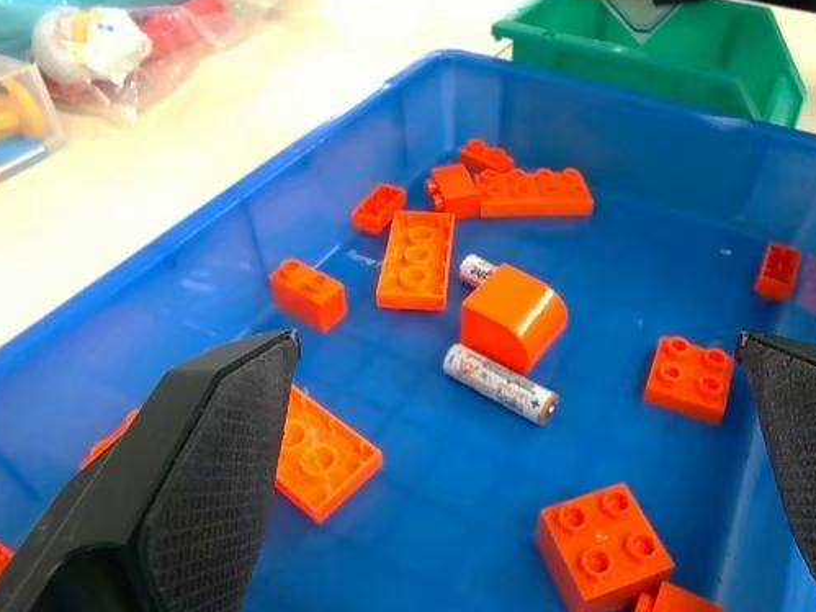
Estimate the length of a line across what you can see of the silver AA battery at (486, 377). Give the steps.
True span ≈ 4.6 cm
Opposite edges: (445, 356), (553, 412)
Span in the image = √((553 - 445)² + (412 - 356)²) = 122 px
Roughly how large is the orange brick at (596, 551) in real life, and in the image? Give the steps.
True span ≈ 3.2 cm
Opposite edges: (552, 574), (650, 525)
Span in the image = √((650 - 552)² + (574 - 525)²) = 110 px
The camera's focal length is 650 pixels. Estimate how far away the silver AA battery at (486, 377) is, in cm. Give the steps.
Distance = focal length × true span / span in the image = 650 × 4.6 / 122 = 24.5 cm
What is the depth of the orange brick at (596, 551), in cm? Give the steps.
Distance = focal length × true span / span in the image = 650 × 3.2 / 110 = 18.9 cm
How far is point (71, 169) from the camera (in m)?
0.375
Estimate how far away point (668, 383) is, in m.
0.240
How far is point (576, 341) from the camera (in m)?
0.268
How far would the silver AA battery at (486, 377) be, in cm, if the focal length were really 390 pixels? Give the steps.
Distance = focal length × true span / span in the image = 390 × 4.6 / 122 = 14.7 cm
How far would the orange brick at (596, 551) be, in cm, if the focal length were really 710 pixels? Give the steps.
Distance = focal length × true span / span in the image = 710 × 3.2 / 110 = 20.7 cm
